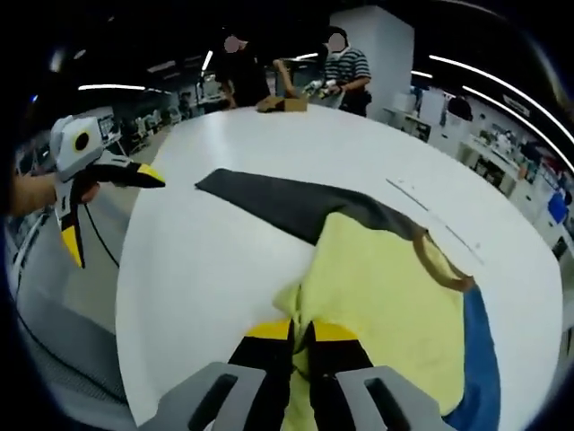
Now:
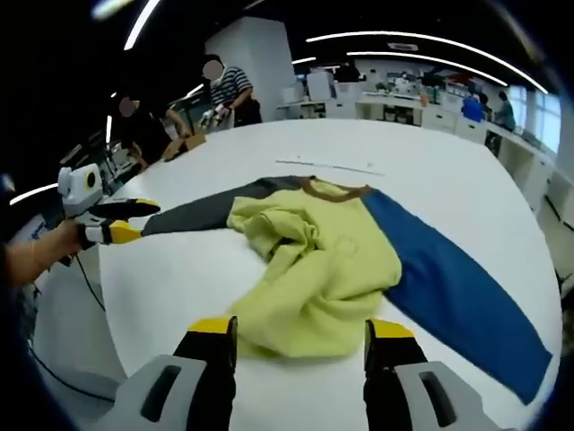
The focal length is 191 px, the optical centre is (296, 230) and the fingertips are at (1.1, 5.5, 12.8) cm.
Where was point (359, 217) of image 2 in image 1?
[453, 318]
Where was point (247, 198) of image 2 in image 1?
[351, 221]
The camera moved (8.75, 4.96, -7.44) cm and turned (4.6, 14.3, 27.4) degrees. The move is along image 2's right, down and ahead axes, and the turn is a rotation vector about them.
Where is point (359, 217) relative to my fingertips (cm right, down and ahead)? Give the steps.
Match in image 1: (453, 318)
Lens distortion: too large to triangulate
Depth by eye ≈ 26.5 cm
Right of the camera ≈ 9.1 cm
Down from the camera ≈ -1.9 cm
From the fingertips = (right, down, depth) − fingertips = (9.1, -1.9, 26.5) − (1.1, 5.5, 12.8) = (8.0, -7.4, 13.7) cm
Between the fingers? no
